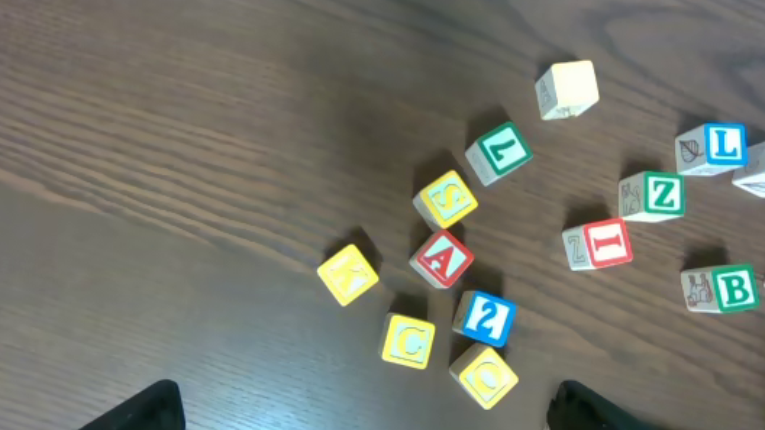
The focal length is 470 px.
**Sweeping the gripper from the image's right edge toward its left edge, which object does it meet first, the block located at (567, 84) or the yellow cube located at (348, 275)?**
The block.

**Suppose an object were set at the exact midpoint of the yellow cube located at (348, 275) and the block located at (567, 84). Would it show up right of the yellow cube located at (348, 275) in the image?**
Yes.

